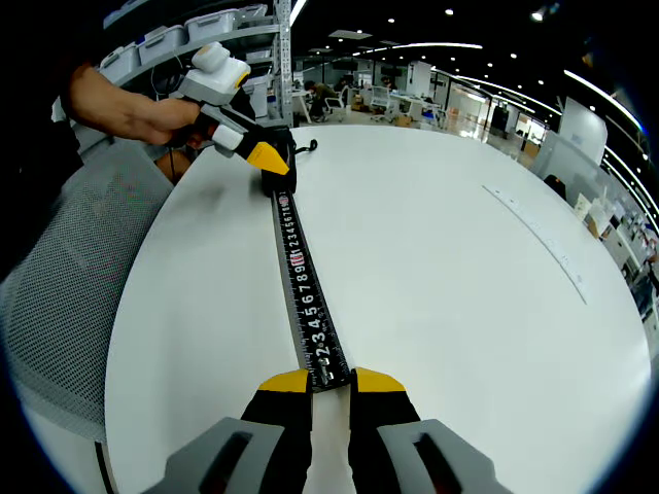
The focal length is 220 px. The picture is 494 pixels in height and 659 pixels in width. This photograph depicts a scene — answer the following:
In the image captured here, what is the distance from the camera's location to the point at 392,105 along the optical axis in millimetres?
3632

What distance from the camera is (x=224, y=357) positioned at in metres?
0.130

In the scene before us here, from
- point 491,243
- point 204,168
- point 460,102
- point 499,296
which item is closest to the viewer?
point 499,296

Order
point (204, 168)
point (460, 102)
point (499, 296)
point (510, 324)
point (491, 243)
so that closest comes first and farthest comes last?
point (510, 324) → point (499, 296) → point (491, 243) → point (204, 168) → point (460, 102)

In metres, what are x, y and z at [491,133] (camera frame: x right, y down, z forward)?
(3.851, -3.095, 3.507)

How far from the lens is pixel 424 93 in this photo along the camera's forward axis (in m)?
3.807

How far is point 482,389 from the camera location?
0.112 m

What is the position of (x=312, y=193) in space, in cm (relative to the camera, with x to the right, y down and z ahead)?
(-2.5, -8.7, 27.2)

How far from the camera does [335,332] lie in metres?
0.137

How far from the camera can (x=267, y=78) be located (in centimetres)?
80.7

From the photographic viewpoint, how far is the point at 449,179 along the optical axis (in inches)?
13.17

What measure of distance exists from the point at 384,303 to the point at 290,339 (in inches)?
2.99

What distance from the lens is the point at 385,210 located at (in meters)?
0.251

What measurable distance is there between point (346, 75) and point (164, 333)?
6.140 meters

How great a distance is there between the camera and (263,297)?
0.544 feet

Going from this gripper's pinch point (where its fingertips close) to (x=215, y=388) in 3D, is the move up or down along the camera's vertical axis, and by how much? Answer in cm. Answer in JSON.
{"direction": "down", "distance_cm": 2.4}

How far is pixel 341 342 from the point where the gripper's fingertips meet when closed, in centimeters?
1.9

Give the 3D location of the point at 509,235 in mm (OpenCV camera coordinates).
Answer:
(255, -38, 236)

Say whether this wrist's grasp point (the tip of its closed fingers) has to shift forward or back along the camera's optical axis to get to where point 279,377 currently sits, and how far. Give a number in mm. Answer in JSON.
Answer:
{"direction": "back", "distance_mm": 38}

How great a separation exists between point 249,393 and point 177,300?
10.9cm

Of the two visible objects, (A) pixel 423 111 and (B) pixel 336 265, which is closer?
(B) pixel 336 265

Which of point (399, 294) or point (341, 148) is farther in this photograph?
point (341, 148)

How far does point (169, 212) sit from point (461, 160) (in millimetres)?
630

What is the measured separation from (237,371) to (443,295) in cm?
17.2

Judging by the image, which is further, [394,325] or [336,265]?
[336,265]

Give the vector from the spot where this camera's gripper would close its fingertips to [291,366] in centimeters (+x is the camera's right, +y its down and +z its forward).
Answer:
(-3.0, 0.7, 0.4)

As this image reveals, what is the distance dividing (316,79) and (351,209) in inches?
231.33
